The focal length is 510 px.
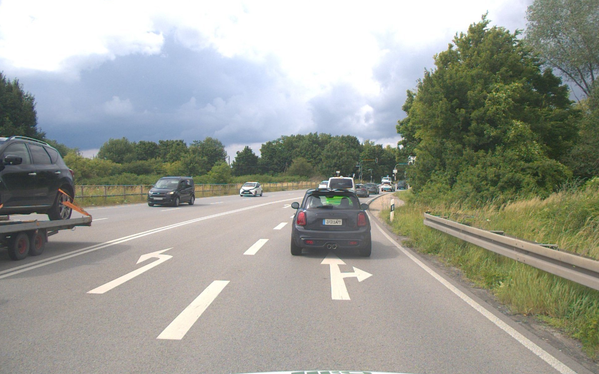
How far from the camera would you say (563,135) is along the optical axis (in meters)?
30.4

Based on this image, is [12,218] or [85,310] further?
[12,218]

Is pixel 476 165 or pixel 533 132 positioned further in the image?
pixel 533 132

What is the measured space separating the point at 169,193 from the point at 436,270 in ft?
79.5

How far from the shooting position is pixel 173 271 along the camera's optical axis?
8.73m

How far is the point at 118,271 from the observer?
8.71 m

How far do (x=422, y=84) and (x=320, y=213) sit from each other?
21961 mm

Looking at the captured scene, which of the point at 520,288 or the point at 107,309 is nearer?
the point at 107,309

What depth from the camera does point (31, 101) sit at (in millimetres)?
55624

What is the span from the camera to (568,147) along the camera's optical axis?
34927 millimetres

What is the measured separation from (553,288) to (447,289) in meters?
1.54

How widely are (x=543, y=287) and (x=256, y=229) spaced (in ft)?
37.1

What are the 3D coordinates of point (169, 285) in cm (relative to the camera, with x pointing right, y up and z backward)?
(-194, -141, -756)

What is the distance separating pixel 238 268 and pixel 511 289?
454cm

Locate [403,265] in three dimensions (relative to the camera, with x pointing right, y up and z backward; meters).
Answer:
(1.98, -1.44, -9.69)

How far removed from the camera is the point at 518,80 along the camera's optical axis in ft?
98.2

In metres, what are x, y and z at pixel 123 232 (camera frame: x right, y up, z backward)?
(-5.34, -1.30, -15.40)

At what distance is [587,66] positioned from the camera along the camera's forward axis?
3098 cm

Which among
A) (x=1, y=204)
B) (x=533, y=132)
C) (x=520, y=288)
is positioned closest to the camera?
(x=520, y=288)

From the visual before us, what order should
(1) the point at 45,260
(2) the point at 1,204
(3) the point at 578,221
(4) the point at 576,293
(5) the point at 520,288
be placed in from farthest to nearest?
(3) the point at 578,221, (1) the point at 45,260, (2) the point at 1,204, (5) the point at 520,288, (4) the point at 576,293

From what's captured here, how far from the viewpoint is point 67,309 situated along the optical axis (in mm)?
6001

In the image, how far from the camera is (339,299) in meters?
6.79

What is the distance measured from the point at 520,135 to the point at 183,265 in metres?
21.9
